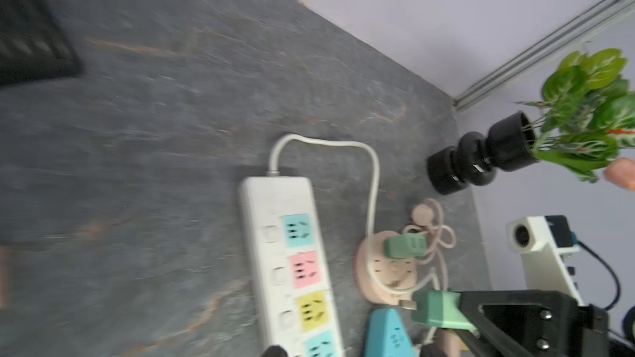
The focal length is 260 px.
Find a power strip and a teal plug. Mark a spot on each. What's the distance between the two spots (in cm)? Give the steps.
Power strip: at (297, 316), depth: about 26.5 cm
Teal plug: at (405, 246), depth: about 33.9 cm
Gap across the image: about 13.9 cm
Depth gap = 33.9 - 26.5 = 7.4 cm
Distance = sqrt(gap across the image^2 + depth gap^2) = sqrt(13.9^2 + 7.4^2) = 15.7 cm
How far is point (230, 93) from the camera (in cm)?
31.1
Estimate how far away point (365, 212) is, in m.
0.399
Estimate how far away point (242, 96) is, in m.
0.321
